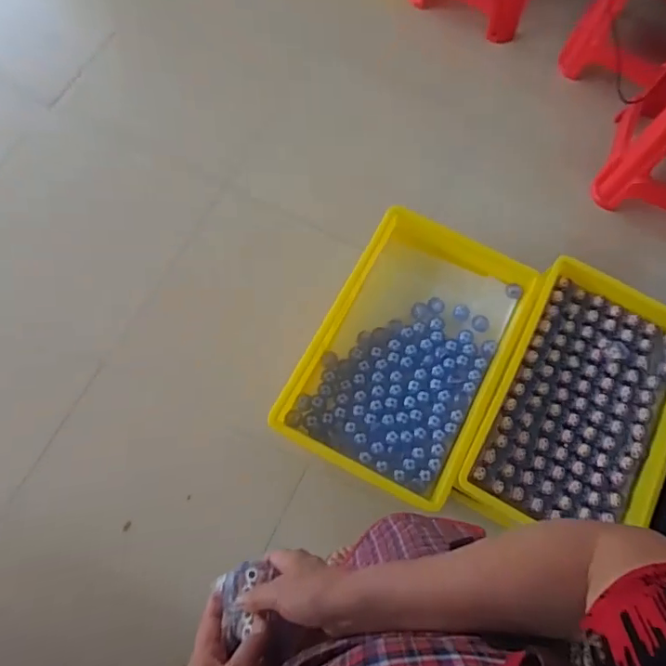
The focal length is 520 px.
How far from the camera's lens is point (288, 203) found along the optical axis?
1.90 meters

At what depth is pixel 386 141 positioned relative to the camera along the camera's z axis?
6.241ft

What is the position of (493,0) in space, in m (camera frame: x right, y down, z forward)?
(0.530, -1.090, 1.606)

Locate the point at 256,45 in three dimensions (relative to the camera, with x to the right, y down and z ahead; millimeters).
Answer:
(-245, -974, 1767)

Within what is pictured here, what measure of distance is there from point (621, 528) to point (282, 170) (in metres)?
1.72

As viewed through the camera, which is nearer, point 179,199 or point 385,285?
point 385,285

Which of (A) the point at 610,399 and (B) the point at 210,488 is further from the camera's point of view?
(B) the point at 210,488

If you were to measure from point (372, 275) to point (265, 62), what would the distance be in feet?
3.21

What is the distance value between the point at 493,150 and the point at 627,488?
1.23 m

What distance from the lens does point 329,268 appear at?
1.97 meters

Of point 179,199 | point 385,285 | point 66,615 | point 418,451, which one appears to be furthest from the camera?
point 179,199

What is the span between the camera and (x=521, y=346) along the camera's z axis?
114.8 cm

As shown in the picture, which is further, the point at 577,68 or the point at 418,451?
the point at 577,68

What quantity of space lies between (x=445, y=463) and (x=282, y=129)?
129.8cm

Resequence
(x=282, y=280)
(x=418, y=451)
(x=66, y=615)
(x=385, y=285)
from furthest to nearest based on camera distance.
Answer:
(x=282, y=280) > (x=66, y=615) > (x=385, y=285) > (x=418, y=451)

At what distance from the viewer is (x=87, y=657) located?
145.7cm

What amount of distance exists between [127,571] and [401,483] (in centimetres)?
90.2

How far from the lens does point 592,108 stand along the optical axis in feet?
5.16

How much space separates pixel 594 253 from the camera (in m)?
1.72

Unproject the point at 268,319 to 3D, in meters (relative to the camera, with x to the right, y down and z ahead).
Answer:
(-0.214, -0.052, 1.897)

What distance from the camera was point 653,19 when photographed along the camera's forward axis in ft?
4.79

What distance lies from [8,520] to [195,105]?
1277mm

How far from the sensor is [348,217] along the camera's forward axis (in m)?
1.96
